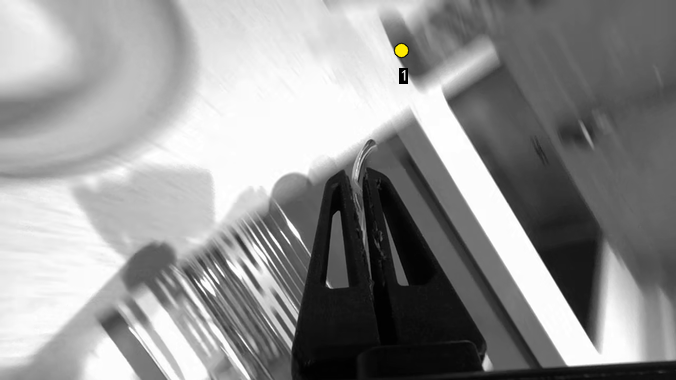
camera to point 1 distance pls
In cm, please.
38.5

